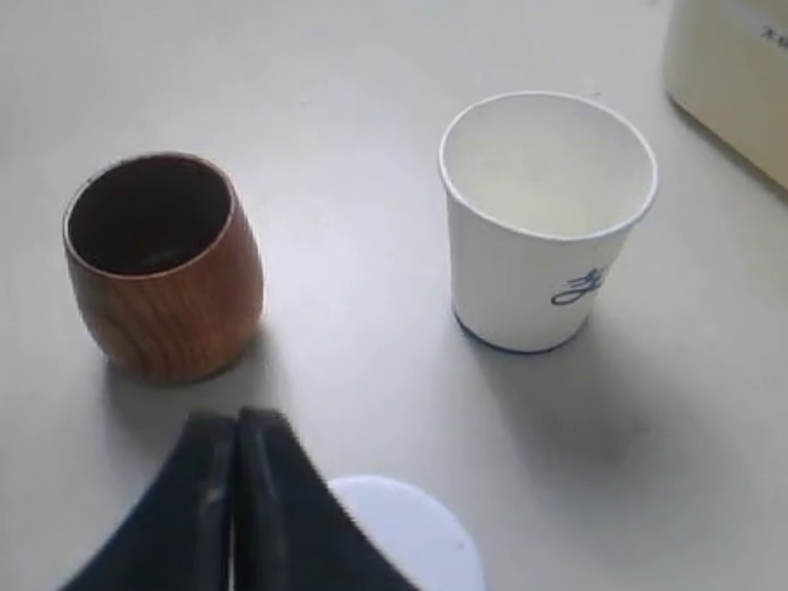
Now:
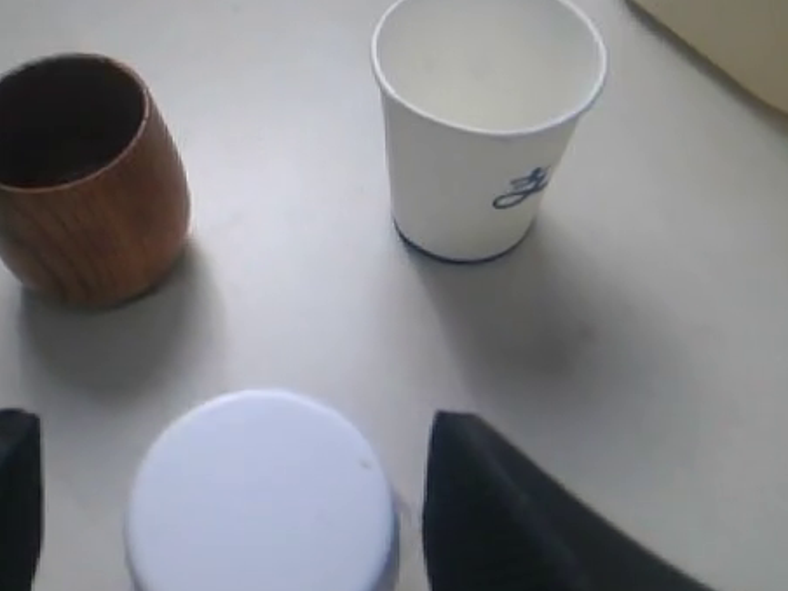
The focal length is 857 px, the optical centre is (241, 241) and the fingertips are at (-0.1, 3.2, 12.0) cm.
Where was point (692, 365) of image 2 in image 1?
[742, 462]
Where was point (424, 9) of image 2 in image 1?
[488, 122]
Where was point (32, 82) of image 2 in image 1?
[129, 179]
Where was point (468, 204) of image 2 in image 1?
[527, 300]
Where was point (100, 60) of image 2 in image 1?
[188, 159]
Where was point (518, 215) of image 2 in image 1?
[574, 311]
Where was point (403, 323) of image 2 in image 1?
[465, 409]
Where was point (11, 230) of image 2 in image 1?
[106, 312]
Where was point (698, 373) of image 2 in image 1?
[747, 470]
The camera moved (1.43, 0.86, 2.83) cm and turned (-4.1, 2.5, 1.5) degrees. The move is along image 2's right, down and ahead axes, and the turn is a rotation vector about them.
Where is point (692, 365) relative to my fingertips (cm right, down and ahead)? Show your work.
Match in image 1: (742, 462)
Lens distortion: small, but the shift is too small to rely on once the turn is undone
Estimated depth: about 29.1 cm
Right of the camera: about 15.1 cm
Down from the camera: about 4.1 cm
From the fingertips = (right, down, depth) - fingertips = (15.1, 4.1, 29.1) - (-0.1, 3.2, 12.0) = (15.2, 0.9, 17.1) cm
Between the fingers? no
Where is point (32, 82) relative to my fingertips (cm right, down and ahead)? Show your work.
Match in image 1: (129, 179)
Lens distortion: small
Corrected for the turn = (129, 179) rotated by (4.1, -2.5, -1.5) degrees = (87, 120)
Shift in x = 87 - 32 = 55 px
Pixels from centre = 87 - 241 = -154 px
Depth = (focal length * move right - pixels from centre * move ahead) / shift = (857 * 1.43 - (-154) * 2.83) / 55 = (1225.51 - (-435.82)) / 55 = 1661.33 / 55 = 30.2 cm
Right of the camera = (x - centre x) * depth / focal length = (32 - 241) * 30.2 / 857 = -7.4 cm
Down from the camera = (y - centre y) * depth / focal length = (82 - 241) * 30.2 / 857 = -5.6 cm
From the fingertips = (right, down, depth) - fingertips = (-7.4, -5.6, 30.2) - (-0.1, 3.2, 12.0) = (-7.3, -8.8, 18.2) cm
Between the fingers? no
